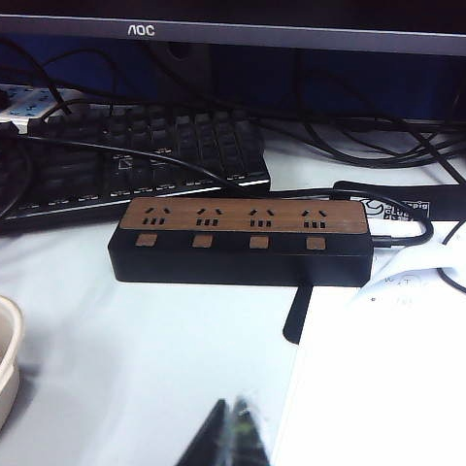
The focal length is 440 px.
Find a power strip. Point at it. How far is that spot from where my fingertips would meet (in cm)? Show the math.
Where the fingertips would meet: pixel (230, 403), depth ≈ 9.6 cm
Power strip: pixel (242, 242), depth ≈ 32.6 cm
Ahead = object depth − fingertip depth = 32.6 − 9.6 = 23.0 cm
Right of the fingertips ≈ -1.3 cm
Down from the fingertips ≈ -2.9 cm
Straight-line distance = √(ahead² + right² + down²) = √(23.0² + (-1.3)² + (-2.9)²) = 23.2 cm
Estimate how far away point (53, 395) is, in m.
0.264
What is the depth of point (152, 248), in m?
0.322
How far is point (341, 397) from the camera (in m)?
0.262
